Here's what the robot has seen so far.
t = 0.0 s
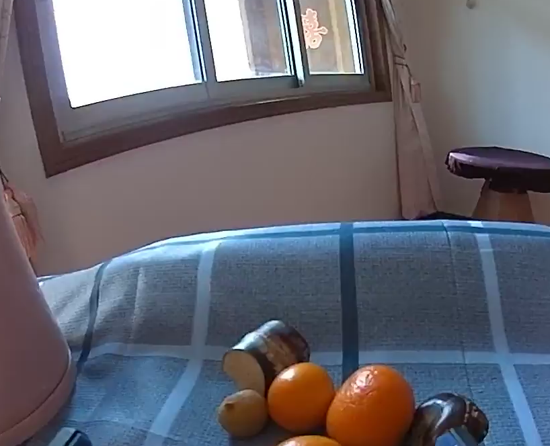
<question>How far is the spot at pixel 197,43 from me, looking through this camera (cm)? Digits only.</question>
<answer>130</answer>
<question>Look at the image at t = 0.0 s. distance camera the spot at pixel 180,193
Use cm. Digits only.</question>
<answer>123</answer>
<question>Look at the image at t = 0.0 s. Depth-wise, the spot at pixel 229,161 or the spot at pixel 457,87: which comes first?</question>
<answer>spot at pixel 229,161</answer>
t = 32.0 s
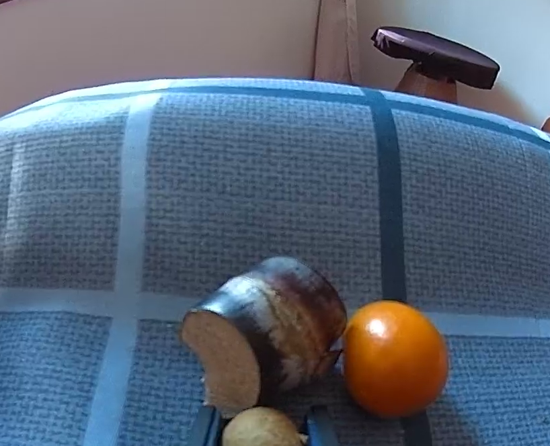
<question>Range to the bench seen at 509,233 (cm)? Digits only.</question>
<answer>17</answer>
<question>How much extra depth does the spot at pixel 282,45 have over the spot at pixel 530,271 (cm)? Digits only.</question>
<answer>165</answer>
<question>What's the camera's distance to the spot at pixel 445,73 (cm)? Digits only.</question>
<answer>166</answer>
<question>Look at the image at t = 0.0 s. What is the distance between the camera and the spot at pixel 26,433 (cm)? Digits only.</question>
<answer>20</answer>
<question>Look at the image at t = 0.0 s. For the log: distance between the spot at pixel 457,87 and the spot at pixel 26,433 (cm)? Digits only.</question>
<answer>256</answer>
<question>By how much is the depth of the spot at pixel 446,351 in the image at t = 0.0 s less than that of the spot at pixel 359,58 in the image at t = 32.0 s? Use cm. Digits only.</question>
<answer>190</answer>
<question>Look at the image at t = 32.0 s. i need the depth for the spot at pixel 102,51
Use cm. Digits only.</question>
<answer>98</answer>
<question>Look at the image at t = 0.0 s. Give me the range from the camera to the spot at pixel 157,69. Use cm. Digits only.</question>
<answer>123</answer>
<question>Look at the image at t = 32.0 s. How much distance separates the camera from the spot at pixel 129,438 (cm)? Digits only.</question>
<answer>11</answer>
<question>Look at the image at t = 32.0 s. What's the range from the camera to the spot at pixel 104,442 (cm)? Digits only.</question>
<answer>10</answer>
